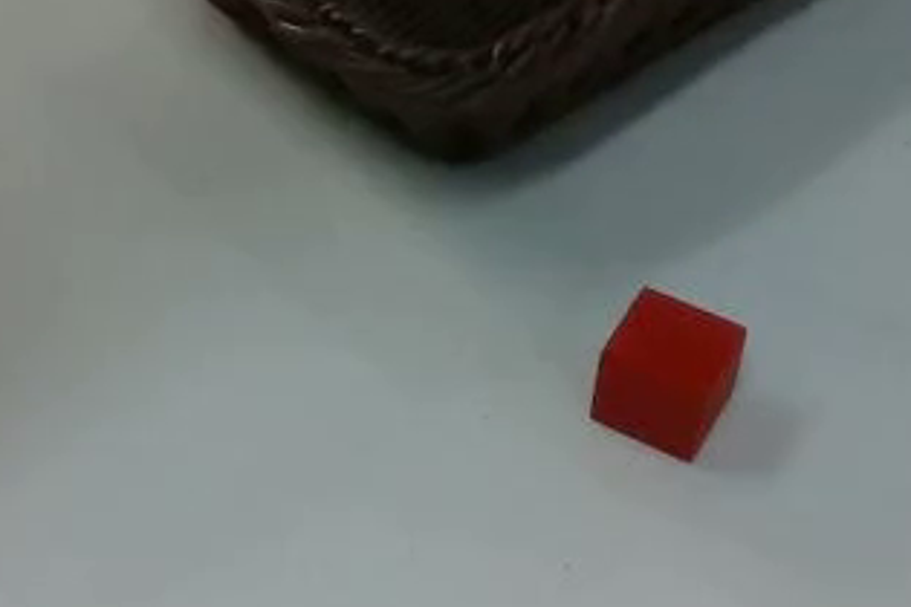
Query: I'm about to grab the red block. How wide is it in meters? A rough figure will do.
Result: 0.03 m
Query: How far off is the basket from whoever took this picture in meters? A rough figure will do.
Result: 0.48 m
